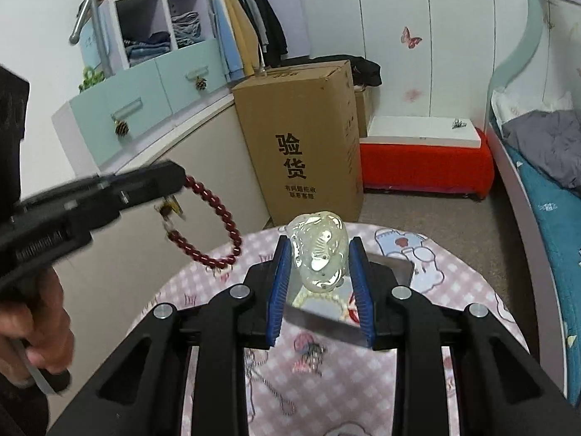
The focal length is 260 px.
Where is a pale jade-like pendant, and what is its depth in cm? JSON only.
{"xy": [319, 250], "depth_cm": 12.7}
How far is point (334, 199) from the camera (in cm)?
117.7
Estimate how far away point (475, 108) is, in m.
1.332
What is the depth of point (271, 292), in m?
0.080
